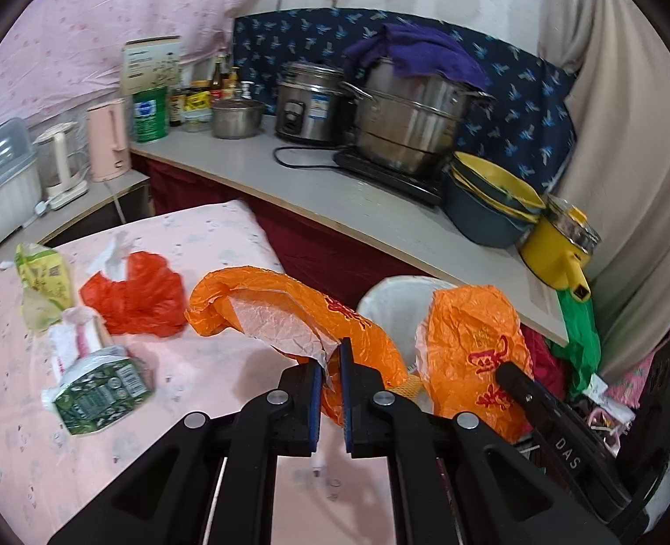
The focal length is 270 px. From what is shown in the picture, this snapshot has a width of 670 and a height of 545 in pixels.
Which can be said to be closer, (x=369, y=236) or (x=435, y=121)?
(x=369, y=236)

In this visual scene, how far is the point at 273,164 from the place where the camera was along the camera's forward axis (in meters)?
0.608

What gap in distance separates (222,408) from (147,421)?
8.5 cm

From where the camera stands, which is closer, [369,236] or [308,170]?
[369,236]

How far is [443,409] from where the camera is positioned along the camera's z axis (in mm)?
172

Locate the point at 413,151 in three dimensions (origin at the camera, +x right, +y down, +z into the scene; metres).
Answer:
(0.179, -0.272, 0.550)

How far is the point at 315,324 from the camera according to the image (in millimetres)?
116

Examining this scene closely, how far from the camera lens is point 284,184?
1.745ft

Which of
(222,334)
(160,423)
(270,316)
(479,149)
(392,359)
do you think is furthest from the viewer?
(479,149)

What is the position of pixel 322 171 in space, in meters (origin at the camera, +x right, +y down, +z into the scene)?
(-0.030, -0.243, 0.621)

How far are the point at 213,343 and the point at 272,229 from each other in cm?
43.6

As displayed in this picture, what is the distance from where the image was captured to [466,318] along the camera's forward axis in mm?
189

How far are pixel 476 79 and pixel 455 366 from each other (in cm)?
54.0

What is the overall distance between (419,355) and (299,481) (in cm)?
15.7

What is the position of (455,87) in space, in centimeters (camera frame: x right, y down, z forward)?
(24.9, -38.1, 42.1)

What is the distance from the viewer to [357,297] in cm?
68.2

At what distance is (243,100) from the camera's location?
2.264 ft

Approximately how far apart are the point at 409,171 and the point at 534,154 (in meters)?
0.430

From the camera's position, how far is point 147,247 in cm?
36.7

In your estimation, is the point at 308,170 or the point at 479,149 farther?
the point at 479,149

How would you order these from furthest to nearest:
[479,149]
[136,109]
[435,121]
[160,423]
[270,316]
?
[479,149] > [136,109] > [435,121] > [160,423] > [270,316]

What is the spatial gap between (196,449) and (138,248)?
1.431 feet

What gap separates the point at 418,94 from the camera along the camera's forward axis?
45.6cm
